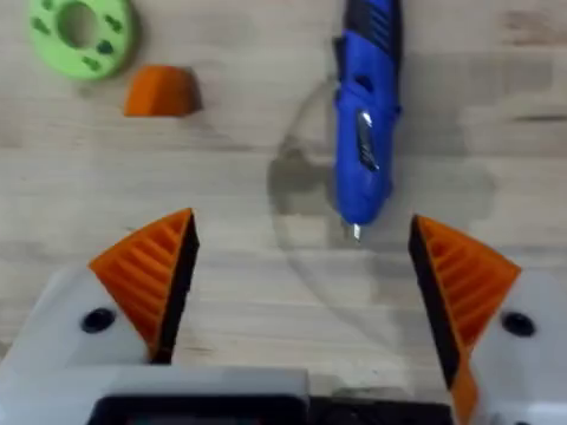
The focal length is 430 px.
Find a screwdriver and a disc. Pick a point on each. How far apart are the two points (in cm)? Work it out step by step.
Screwdriver: at (366, 112), depth ≈ 33.6 cm
Disc: at (83, 33), depth ≈ 37.8 cm
Offset across the image ≈ 25.4 cm
Depth offset = 37.8 - 33.6 = 4.2 cm
Distance = sqrt(offset across the image^2 + depth offset^2) = sqrt(25.4^2 + 4.2^2) = 25.7 cm
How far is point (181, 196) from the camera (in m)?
0.406
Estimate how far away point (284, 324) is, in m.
0.427
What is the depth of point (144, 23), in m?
0.375
